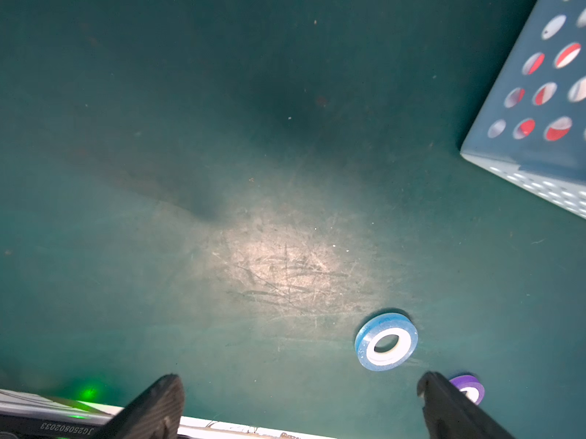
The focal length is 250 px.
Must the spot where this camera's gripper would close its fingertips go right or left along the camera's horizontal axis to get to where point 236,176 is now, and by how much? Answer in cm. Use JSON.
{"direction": "left", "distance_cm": 3.7}

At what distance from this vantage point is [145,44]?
119 mm

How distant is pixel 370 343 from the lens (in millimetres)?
200

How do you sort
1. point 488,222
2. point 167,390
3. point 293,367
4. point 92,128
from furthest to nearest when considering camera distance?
point 293,367 → point 488,222 → point 92,128 → point 167,390

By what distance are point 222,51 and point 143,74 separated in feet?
0.127

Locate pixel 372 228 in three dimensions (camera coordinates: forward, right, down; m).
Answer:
(0.167, 0.055, 0.007)

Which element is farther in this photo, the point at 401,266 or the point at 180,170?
the point at 401,266

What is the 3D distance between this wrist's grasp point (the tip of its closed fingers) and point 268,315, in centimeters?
9.5

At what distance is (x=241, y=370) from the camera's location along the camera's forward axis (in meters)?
0.201

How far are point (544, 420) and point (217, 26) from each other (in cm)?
53.8

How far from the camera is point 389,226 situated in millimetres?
169

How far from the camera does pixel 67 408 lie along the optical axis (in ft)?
0.632

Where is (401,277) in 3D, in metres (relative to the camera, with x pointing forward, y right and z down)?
(0.186, 0.085, 0.043)

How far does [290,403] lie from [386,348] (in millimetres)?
103

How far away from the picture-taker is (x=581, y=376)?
0.274 m

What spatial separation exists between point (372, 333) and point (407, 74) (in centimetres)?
17.3

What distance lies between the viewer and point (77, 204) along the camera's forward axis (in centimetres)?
14.0

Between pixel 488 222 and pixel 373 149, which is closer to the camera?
pixel 373 149

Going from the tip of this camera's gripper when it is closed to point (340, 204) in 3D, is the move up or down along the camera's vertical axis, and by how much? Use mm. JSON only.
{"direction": "up", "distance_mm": 64}

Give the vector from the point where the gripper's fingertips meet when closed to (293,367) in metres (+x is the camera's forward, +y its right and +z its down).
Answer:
(0.114, -0.004, 0.065)

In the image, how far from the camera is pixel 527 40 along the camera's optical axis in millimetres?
125

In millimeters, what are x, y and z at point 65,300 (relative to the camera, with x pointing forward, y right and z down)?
(160, -144, 48)

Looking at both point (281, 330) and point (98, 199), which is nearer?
point (98, 199)

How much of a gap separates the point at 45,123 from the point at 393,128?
17.9 cm

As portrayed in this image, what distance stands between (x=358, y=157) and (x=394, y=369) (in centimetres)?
19.6

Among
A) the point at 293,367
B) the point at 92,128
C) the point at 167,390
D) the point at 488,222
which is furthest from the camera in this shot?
the point at 293,367

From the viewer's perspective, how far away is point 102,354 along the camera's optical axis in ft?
0.583
